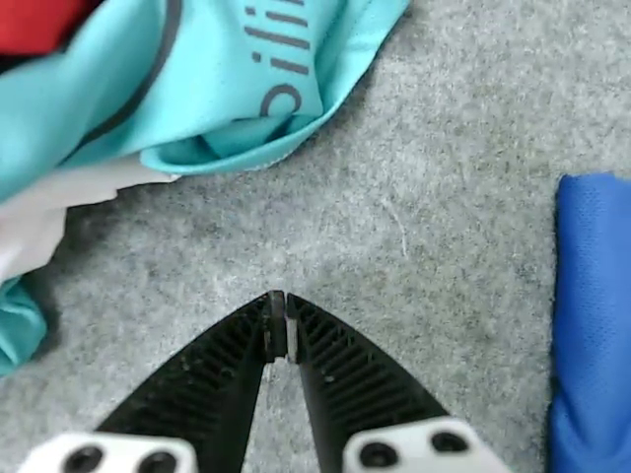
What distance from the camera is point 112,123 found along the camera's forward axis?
112 millimetres

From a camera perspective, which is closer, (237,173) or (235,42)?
(235,42)

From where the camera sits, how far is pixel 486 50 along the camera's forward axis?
6.63 inches

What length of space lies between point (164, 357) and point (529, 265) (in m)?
0.13

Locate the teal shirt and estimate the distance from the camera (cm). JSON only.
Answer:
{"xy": [198, 80], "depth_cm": 10.8}

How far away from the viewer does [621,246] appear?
0.488 feet

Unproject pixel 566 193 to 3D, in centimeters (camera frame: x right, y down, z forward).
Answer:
(9.3, -1.3, 15.9)

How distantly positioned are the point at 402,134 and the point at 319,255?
0.176 feet

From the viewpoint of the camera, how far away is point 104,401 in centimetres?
14.8

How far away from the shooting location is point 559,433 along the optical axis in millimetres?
150

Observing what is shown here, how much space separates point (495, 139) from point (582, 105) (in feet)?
0.12

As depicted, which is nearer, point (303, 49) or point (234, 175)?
point (303, 49)

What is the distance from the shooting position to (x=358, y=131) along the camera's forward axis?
0.16m

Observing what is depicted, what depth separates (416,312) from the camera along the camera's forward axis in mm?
159

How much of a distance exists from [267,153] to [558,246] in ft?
0.36

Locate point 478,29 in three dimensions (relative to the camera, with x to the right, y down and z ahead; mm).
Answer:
(66, -75, 169)

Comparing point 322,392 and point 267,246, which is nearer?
point 322,392

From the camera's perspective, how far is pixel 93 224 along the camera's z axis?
153mm
